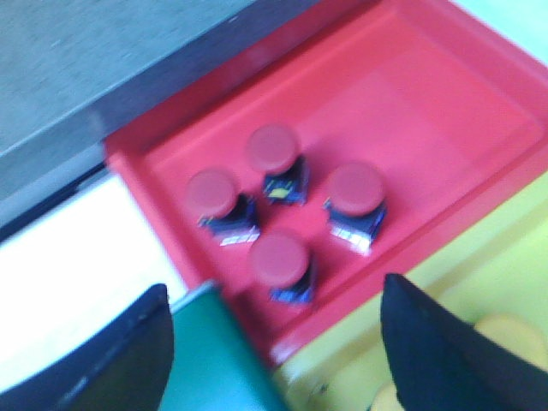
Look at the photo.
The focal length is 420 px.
Query: Which half of the frame is the worse place to drop a tool that must not touch the part of the yellow tray near (491, 270), right or left?
Result: right
Query: If the red tray near (406, 87) is the target, which direction of camera turn would worsen the aim, right or left?
Result: left
Query: Which way should I slide the crop box to centre the red tray near (406, 87), left or right?
Result: right
Query: Which way does the yellow tray near (491, 270) travel if it's shoved inward, toward the photo's middle, left or right?
Result: left
